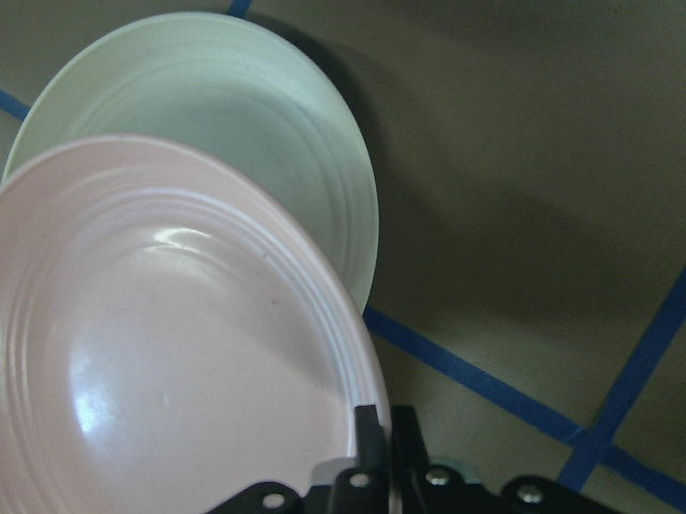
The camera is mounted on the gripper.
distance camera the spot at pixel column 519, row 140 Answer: 208 mm
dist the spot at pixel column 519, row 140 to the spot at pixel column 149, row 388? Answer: 187 mm
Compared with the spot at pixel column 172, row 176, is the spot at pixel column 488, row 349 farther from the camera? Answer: Yes
